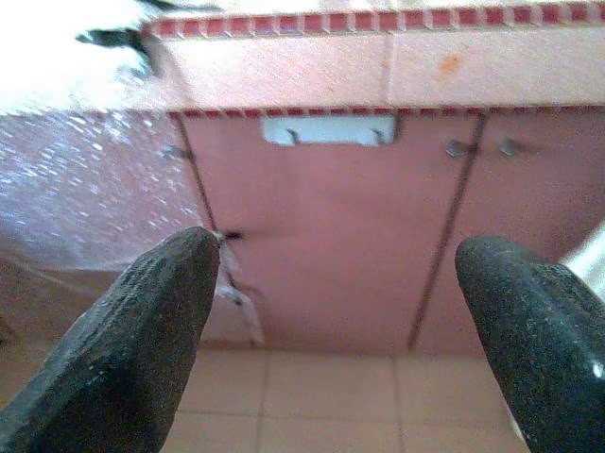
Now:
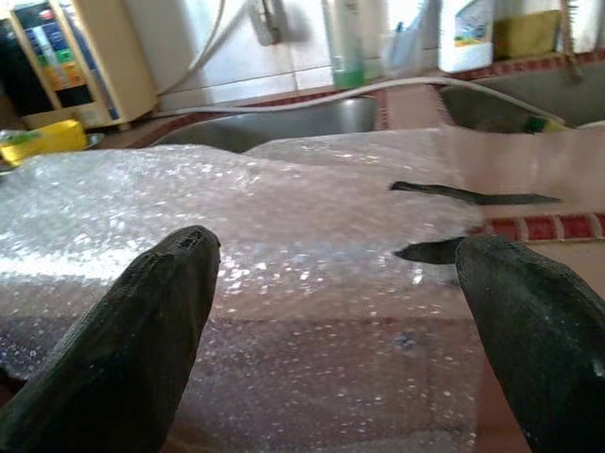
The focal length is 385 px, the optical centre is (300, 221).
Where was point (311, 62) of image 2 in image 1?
out of view
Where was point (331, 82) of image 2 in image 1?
out of view
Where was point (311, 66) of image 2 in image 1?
out of view
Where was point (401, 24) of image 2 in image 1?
out of view
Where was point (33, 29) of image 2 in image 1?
out of view
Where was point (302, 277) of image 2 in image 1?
out of view
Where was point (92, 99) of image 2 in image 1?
out of view
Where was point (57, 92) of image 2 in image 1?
out of view
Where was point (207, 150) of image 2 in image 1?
out of view
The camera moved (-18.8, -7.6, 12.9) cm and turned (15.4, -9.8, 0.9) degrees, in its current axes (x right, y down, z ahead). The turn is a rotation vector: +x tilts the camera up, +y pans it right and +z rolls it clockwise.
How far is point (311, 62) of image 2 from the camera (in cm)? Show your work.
Match in image 1: out of view, so can't triangulate
Depth by eye ≈ 76.2 cm
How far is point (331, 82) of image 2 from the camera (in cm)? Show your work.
Match in image 1: out of view, so can't triangulate
Depth by eye ≈ 77.2 cm
